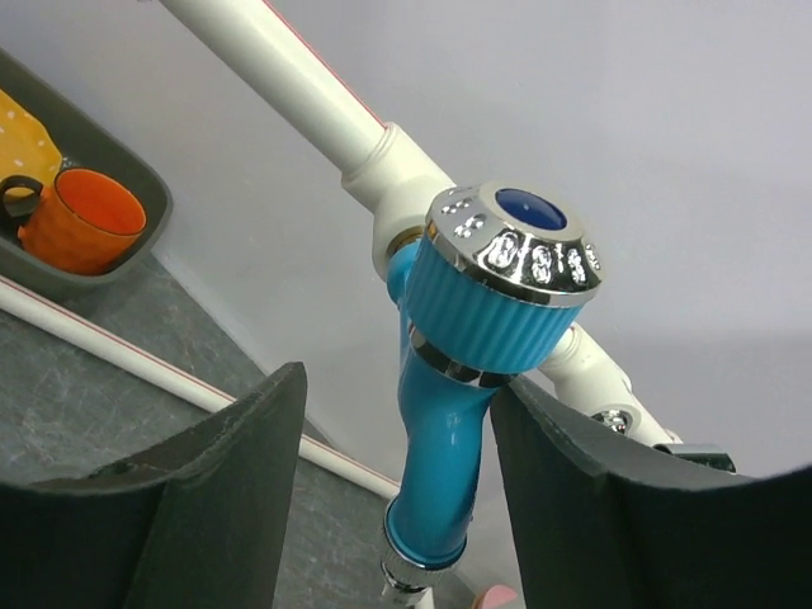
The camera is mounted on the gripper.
[request] If this photo were printed as a transparency, would the orange cup appear on the left or right when viewed face-up?
[reply] left
[request] On a round trip from its current spot to the orange cup and back, does the gripper's outbound leg head left in the camera view?
[reply] yes
